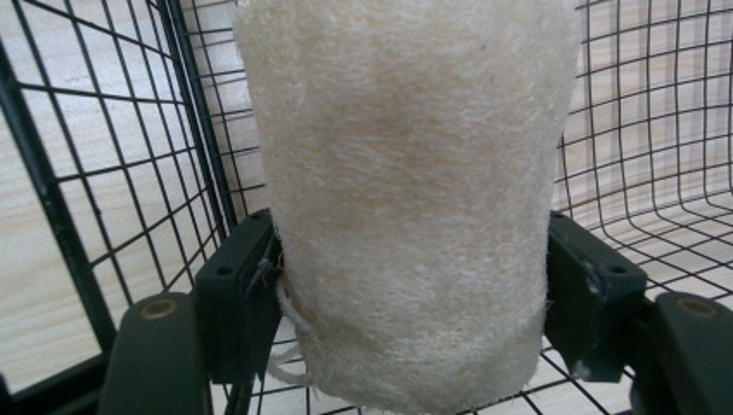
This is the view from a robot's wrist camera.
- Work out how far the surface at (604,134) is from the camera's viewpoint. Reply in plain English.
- Maybe 158 millimetres.
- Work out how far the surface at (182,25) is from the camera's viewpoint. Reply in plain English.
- Maybe 120 millimetres.
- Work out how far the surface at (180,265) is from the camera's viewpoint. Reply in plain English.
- Maybe 139 millimetres.
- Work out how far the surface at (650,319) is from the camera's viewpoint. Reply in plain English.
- Maybe 65 millimetres.
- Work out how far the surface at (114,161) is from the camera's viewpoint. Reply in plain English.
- Maybe 128 millimetres.
